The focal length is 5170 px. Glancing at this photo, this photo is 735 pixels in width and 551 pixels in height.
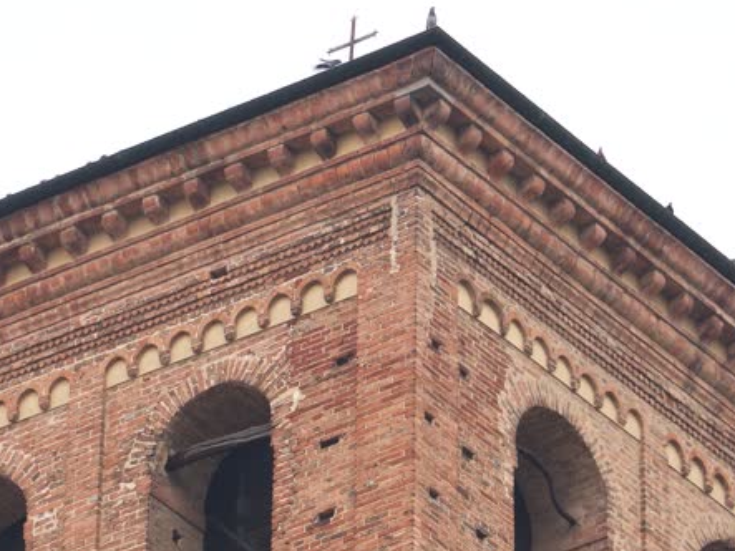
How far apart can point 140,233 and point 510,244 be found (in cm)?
363

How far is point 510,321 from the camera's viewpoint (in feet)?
160

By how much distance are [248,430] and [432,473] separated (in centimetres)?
258

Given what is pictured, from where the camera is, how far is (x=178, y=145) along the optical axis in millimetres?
49564

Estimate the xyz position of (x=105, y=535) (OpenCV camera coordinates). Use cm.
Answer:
(-244, 242, 4822)

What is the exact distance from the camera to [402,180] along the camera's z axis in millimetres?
48343

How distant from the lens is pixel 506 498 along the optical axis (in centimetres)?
4756

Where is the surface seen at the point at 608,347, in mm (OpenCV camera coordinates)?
(2319, 696, 49841)

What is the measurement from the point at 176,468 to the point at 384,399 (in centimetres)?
259

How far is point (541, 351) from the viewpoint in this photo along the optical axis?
49.0 metres

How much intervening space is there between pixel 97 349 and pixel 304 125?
3.01 m

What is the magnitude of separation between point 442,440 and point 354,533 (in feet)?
4.31

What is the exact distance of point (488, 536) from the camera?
46.9 meters

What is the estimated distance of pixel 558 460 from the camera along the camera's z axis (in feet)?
162

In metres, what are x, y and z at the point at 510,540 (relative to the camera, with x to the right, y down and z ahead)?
(1.31, 2.42, 47.34)

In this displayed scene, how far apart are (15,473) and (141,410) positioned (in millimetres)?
1488

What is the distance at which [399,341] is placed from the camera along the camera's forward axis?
155 feet

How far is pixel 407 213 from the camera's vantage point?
48156 mm
